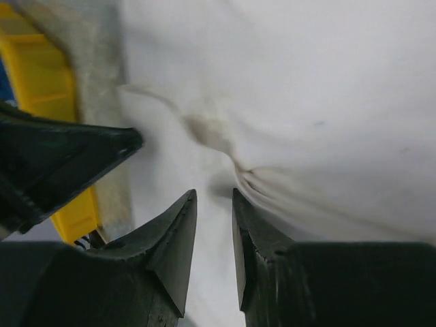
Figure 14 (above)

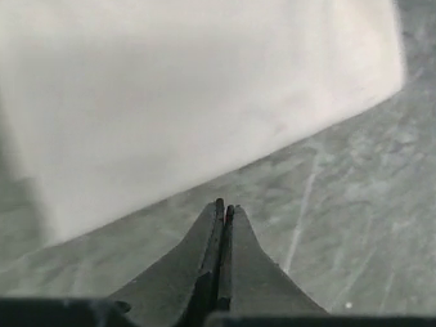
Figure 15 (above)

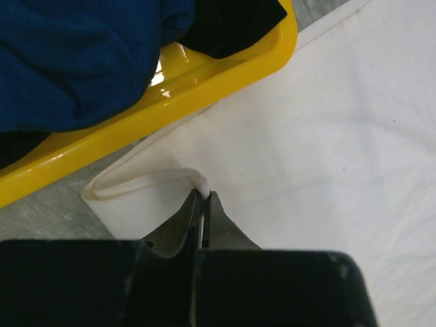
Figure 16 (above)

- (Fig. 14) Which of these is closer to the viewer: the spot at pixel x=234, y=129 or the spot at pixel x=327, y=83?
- The spot at pixel x=327, y=83, it seems.
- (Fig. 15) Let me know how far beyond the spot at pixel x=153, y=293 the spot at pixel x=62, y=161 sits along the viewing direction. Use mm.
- It's 194 millimeters deeper.
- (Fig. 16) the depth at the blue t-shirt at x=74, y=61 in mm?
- About 118 millimeters.
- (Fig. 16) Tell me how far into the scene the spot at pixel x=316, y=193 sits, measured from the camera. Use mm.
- Maybe 256 millimeters.
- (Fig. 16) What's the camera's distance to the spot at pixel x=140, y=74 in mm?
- That's 132 millimeters.
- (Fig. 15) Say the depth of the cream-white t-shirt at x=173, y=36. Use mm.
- About 293 millimeters.
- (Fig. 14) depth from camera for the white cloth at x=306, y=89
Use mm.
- I'd estimate 116 millimeters.
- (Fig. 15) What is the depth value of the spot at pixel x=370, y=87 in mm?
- I'd estimate 380 millimeters.
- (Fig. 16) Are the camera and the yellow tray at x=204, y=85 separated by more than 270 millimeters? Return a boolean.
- false
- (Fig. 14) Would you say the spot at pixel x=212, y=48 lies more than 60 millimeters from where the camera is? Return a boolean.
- true
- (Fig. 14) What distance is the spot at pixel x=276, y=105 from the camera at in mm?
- 130 millimeters or so.
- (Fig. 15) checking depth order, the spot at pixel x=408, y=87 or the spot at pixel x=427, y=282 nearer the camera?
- The spot at pixel x=408, y=87.
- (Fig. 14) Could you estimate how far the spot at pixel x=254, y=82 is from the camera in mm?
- 135 millimeters from the camera.
